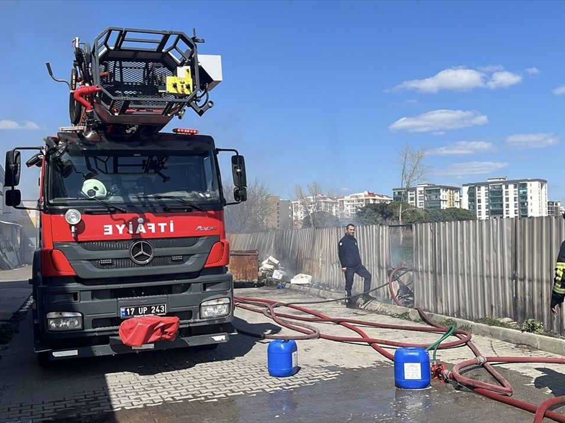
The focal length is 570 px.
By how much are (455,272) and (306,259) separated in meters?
9.20

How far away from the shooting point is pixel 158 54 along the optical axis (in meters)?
7.45

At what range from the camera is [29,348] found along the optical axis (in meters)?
9.36

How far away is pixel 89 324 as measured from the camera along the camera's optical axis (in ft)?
22.1

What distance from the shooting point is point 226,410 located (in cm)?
548

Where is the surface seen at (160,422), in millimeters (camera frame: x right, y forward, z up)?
(-1095, 5181, -1903)

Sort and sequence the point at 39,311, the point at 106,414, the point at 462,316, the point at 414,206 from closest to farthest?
the point at 106,414, the point at 39,311, the point at 462,316, the point at 414,206

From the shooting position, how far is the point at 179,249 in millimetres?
7103

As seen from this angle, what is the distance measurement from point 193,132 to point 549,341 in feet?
18.5

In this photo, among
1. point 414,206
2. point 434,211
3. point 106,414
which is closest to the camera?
point 106,414

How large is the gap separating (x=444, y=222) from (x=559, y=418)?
6.38 metres

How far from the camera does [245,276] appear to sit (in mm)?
19560

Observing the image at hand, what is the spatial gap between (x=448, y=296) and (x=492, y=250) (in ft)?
5.21

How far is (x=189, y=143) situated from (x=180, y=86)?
0.81 meters

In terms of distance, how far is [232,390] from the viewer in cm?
623

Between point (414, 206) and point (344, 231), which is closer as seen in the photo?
point (344, 231)

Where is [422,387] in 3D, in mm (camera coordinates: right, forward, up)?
(1490, 5970, -1871)

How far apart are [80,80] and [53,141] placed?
1.02 meters

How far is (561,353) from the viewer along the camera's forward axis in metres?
7.47

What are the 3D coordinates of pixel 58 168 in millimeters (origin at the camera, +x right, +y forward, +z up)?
(-2680, 6973, 518)

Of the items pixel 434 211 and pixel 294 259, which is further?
pixel 434 211

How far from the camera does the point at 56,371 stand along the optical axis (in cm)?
746
